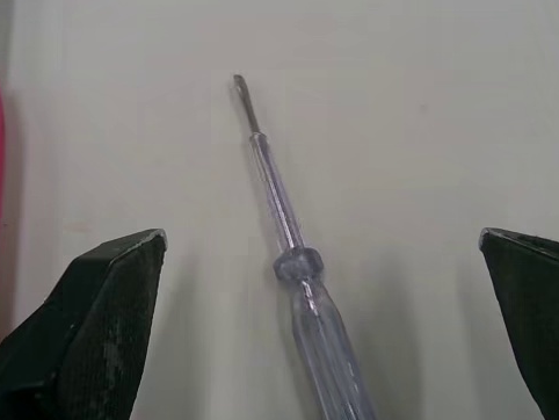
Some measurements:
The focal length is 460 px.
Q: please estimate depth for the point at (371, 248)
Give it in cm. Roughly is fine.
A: approx. 13 cm
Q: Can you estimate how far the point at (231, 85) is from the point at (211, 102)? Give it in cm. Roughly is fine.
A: approx. 1 cm
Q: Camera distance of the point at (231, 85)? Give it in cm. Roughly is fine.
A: approx. 14 cm
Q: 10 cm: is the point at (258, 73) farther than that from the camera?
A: yes
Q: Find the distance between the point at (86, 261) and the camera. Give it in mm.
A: approx. 76 mm
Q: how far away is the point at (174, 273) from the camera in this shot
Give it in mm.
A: approx. 120 mm
